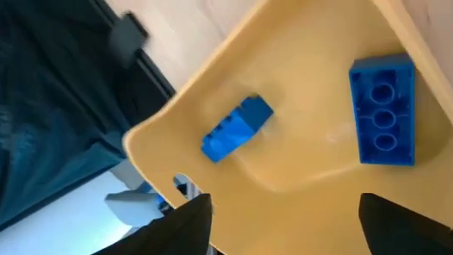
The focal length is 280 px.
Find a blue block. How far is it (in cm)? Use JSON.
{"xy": [381, 74], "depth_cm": 14.5}
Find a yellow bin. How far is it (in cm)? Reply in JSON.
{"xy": [287, 184], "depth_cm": 25.7}
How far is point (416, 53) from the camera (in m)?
0.081
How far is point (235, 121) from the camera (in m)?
0.204
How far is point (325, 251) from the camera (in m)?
0.177
